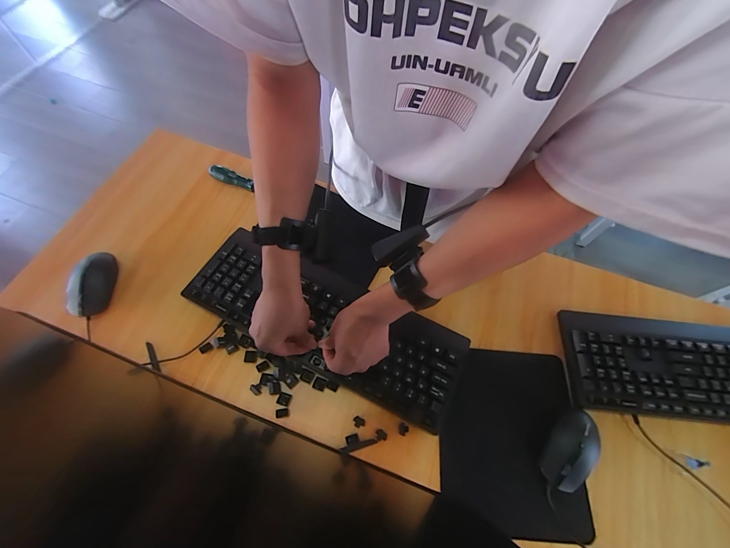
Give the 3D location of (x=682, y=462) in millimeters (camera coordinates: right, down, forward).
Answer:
(442, 263, 452)

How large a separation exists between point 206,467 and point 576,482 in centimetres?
48.6

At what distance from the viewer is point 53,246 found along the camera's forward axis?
21.84 inches

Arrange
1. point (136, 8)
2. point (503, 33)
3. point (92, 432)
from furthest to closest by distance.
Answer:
point (136, 8) > point (92, 432) > point (503, 33)

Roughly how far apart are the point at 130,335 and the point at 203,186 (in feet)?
0.99

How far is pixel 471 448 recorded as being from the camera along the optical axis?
508 millimetres

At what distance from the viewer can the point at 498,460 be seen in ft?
1.58

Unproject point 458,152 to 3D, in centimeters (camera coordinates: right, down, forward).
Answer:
(8.0, -10.4, 27.9)

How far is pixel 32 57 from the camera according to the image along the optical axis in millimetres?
1639

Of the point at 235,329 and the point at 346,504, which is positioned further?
the point at 235,329

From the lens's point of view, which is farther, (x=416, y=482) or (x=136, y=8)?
(x=136, y=8)

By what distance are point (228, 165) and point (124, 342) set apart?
37.8 cm

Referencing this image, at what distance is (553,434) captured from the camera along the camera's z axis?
45.0cm

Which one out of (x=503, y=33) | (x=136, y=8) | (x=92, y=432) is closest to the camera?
(x=503, y=33)

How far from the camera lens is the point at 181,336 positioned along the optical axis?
1.686 ft

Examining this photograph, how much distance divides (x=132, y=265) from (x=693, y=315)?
3.151 feet

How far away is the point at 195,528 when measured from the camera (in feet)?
1.30

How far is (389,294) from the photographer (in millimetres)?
375

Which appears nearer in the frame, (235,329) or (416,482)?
(416,482)

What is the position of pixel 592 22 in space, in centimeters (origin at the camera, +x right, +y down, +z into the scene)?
(10.8, -11.9, 15.4)

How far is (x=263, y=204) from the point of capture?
0.38 m

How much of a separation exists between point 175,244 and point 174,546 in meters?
0.44

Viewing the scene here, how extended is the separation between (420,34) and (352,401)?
1.441 ft
